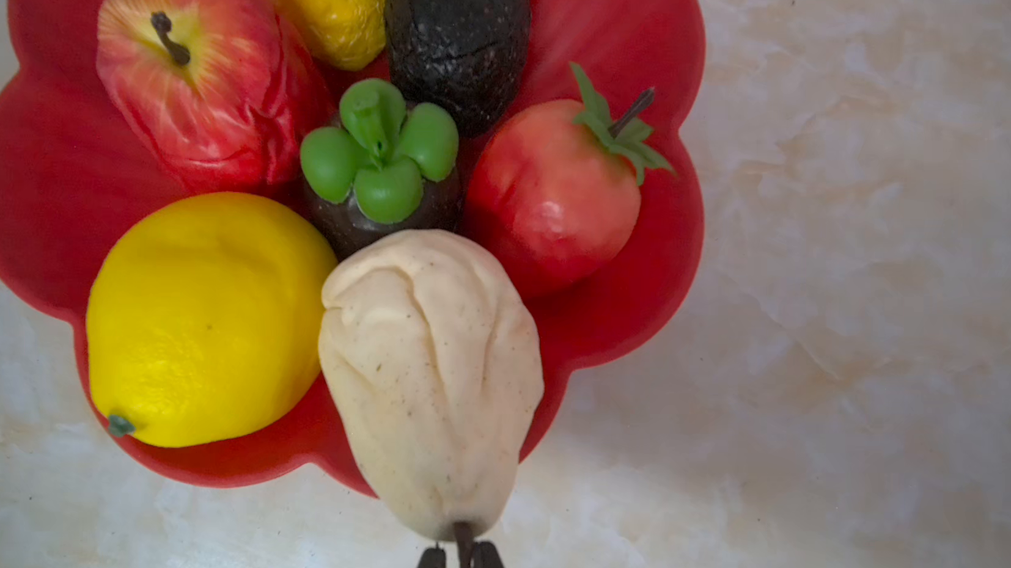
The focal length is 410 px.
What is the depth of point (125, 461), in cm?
17.6
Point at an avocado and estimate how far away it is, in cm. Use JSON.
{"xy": [459, 28], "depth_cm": 14.2}
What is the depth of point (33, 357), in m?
0.180
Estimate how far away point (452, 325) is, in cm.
10.0
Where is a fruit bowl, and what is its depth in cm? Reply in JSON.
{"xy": [64, 176], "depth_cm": 14.9}
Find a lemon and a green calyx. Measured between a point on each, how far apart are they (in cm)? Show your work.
Lemon: pixel (202, 308), depth ≈ 10.8 cm
Green calyx: pixel (394, 148), depth ≈ 13.0 cm
Difference in the image plane ≈ 6.8 cm
Depth difference = 13.0 - 10.8 = 2.2 cm
Total distance = sqrt(difference in the image plane^2 + depth difference^2) = sqrt(6.8^2 + 2.2^2) = 7.1 cm
